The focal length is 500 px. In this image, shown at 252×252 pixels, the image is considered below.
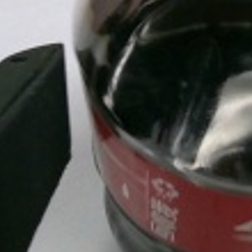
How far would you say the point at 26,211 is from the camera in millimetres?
86

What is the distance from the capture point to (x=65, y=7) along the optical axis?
22.1 cm

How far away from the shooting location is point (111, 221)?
0.17 metres

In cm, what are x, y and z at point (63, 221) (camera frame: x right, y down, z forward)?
(-2.0, 3.1, 17.4)

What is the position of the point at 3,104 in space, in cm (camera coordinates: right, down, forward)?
(-1.9, -0.4, 8.3)

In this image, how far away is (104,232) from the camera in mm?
171

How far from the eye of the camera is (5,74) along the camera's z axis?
0.304 ft

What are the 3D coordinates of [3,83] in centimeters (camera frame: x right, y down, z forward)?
(-2.1, -0.8, 9.0)

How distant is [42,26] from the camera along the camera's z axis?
0.22 metres

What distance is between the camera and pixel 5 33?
215 mm

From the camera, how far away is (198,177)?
0.07 metres

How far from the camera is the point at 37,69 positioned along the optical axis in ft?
0.30
